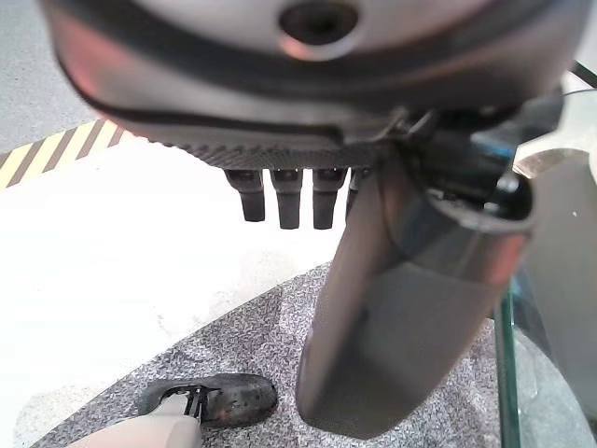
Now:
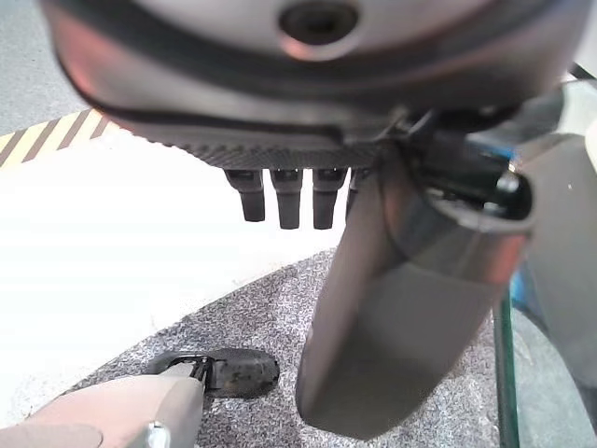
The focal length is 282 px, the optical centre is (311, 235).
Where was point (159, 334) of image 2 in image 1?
[151, 362]
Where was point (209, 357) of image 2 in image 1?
[203, 387]
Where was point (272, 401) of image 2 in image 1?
[271, 428]
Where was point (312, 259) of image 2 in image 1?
[308, 274]
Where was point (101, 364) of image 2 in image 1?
[92, 396]
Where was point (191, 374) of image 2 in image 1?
[186, 409]
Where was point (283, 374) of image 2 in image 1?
[281, 399]
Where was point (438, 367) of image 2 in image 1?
on the gripper
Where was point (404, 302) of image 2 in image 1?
on the gripper
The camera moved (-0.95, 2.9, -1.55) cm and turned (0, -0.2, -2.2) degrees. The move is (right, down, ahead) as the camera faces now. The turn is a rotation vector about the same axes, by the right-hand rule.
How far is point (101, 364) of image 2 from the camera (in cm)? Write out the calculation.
Same point in image 1: (92, 396)
Lens distortion: small
Without the rotation = (92, 396) rotated by (0, 0.2, 2.2) degrees = (88, 387)
Shift in y = 387 - 364 = 23 px
Pixels from centre = 387 - 235 = 152 px
Depth = (focal length * move down - pixels from centre * move ahead) / shift = (282 * 2.9 - 152 * (-1.55)) / 23 = (817.8 - (-235.6)) / 23 = 1053.4 / 23 = 45.8 cm
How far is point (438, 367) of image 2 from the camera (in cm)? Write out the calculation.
Same point in image 1: it moves with the camera, so can't triangulate
Depth ≈ 7.6 cm
